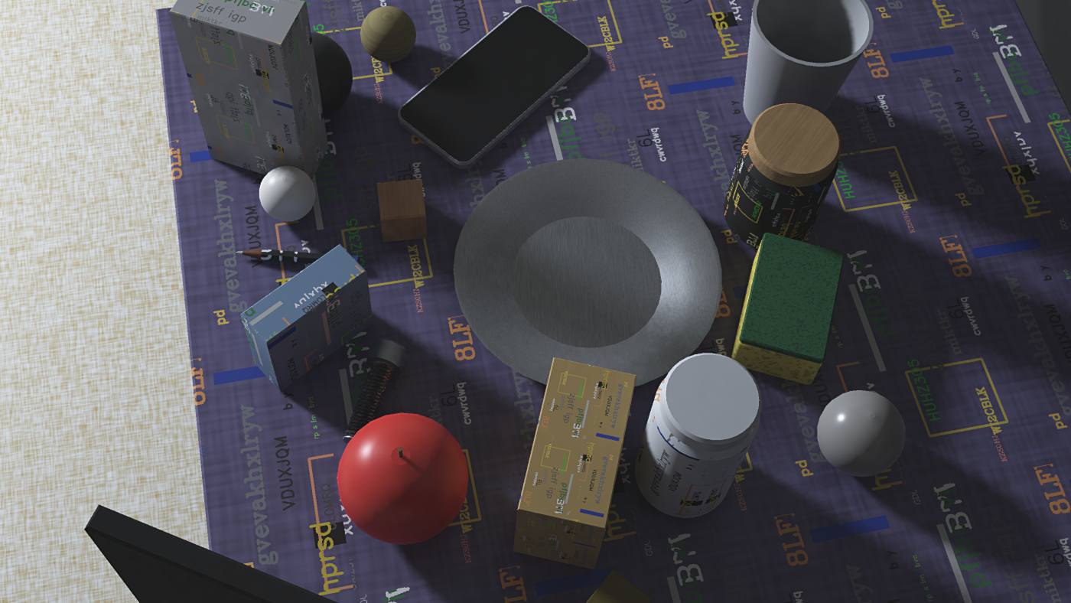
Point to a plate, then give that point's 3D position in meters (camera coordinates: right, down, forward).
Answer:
(587, 270), at (0.038, -0.022, 0.959)

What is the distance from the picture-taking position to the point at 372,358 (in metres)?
0.90

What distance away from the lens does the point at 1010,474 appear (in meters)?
0.90

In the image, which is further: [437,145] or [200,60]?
[437,145]

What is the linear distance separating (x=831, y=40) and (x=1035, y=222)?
0.675 feet

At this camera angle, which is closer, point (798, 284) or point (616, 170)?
point (798, 284)

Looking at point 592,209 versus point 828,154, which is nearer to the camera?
point 828,154

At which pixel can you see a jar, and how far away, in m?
[782, 174], 0.893 m

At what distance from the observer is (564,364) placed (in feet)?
2.75

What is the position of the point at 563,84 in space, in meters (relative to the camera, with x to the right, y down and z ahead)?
(0.022, -0.169, 1.041)

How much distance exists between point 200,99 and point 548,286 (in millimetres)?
276

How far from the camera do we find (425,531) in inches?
32.17

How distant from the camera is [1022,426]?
92.0cm

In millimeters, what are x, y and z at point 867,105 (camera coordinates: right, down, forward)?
(261, -154, 1048)

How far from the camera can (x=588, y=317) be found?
0.94m

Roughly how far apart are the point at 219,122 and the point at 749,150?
1.221ft

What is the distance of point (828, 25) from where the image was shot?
1.00 metres

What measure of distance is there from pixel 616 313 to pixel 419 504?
0.723 ft

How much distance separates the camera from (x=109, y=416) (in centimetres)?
165.5
